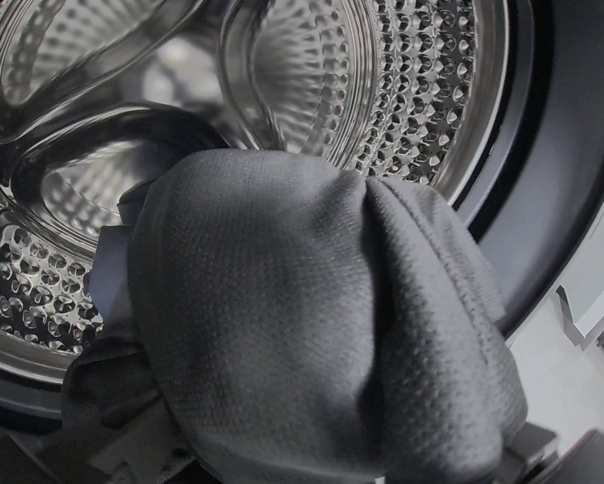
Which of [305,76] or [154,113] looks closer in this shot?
[154,113]

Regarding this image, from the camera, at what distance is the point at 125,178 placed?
0.694ft

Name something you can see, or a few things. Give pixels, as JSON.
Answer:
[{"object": "drum", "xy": [396, 57]}]

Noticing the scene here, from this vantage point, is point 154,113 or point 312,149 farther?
point 312,149

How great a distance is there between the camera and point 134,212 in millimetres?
212

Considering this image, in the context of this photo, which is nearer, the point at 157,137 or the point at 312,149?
the point at 157,137

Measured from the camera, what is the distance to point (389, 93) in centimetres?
24.6

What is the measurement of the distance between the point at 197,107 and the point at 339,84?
0.205m

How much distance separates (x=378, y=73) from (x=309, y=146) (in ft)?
0.477

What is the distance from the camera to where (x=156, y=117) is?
0.174 metres

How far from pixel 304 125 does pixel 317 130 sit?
2.7 cm

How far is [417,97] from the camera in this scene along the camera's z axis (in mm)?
216

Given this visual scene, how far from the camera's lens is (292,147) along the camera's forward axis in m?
0.299

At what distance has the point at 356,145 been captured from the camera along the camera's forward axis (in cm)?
31.4

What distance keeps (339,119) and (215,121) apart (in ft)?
0.634

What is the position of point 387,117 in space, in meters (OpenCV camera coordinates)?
(0.114, -0.169, 0.259)

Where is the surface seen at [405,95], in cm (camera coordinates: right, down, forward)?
(12.9, -18.7, 22.9)

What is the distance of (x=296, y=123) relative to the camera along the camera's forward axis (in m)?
0.281
